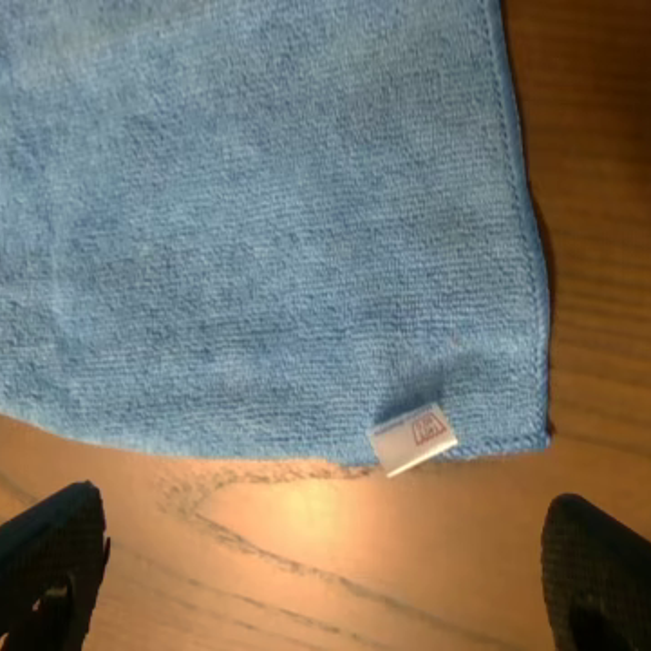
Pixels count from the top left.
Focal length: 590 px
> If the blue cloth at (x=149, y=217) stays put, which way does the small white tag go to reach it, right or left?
Left.
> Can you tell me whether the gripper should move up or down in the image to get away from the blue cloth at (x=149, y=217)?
Down.
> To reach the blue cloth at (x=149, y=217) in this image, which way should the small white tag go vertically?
Up.
